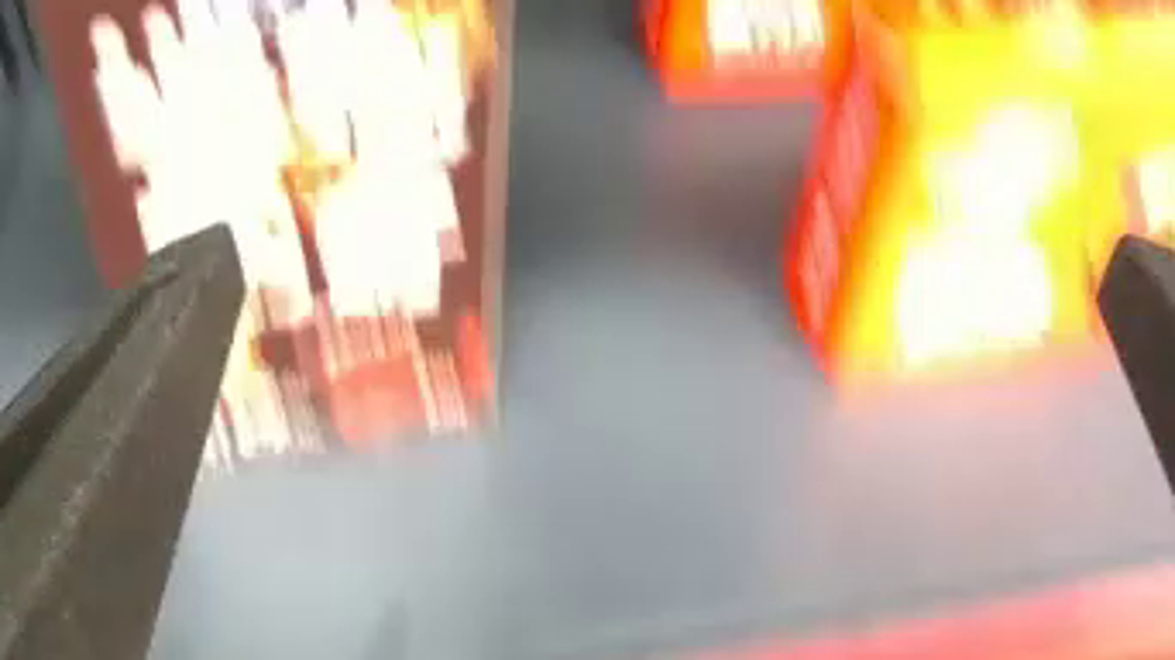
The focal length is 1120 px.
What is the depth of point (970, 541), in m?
0.292
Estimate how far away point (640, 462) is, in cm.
30.5
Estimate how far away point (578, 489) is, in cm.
29.6
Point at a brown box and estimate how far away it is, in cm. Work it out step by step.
Location: (273, 46)
Endpoints: (66, 122), (503, 122)
Span in pixels = 503 - 66 = 437 px
Real span: about 9.9 cm
Distance from the camera = focal length * real span / span in pixels = 1120 * 9.9 / 437 = 25.4 cm
